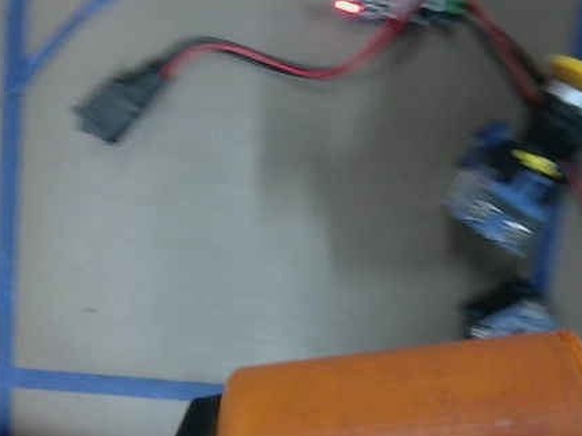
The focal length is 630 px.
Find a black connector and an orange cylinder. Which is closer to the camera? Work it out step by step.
Black connector: pixel (117, 102), depth ≈ 25.7 cm
Orange cylinder: pixel (499, 423), depth ≈ 12.3 cm
Comparison: 12.3 < 25.7
Closer to the camera: orange cylinder
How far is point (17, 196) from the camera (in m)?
0.277
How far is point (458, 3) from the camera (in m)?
0.256
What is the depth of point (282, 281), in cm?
28.6
